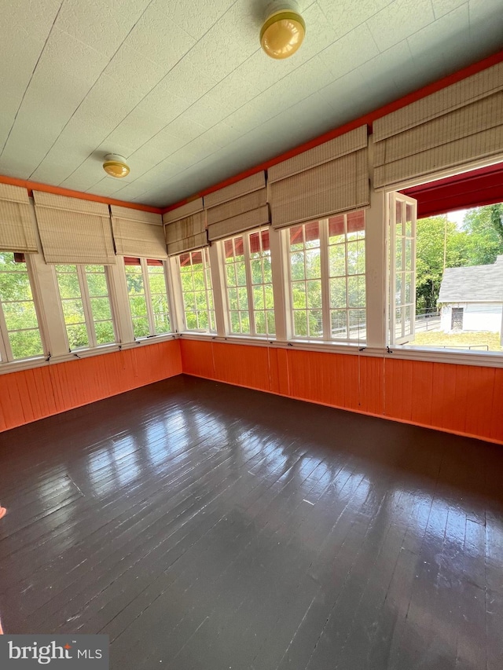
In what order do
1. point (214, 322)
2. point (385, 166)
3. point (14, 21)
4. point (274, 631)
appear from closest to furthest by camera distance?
1. point (274, 631)
2. point (14, 21)
3. point (385, 166)
4. point (214, 322)

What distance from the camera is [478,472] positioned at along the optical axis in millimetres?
1974

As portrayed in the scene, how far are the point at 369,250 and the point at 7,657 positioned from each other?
342 cm

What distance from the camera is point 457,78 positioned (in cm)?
204

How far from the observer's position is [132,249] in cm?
437

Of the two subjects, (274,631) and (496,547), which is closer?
(274,631)

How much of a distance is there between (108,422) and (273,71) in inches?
148

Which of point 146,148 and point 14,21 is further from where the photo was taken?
point 146,148

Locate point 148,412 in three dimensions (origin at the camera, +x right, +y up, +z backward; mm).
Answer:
(-1345, -1013, -3504)

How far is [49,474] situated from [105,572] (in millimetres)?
1336

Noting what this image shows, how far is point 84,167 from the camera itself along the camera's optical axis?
3.08 meters

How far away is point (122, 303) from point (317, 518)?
3969 millimetres

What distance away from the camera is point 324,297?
3154 mm

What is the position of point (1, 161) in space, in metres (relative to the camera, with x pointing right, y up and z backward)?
(-2.59, 1.80, -2.79)

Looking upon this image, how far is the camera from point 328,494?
6.19 ft

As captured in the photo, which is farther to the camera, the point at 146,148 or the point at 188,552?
the point at 146,148

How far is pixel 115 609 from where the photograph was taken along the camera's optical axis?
127cm

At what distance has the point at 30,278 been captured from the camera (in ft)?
11.3

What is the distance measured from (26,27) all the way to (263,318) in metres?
3.11

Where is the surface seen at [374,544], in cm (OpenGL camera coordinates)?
(68, -116, -149)

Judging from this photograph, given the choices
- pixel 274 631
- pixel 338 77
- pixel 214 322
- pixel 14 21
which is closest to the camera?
pixel 274 631

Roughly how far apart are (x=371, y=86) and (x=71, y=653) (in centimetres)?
382

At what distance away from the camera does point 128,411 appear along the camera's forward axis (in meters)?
3.57
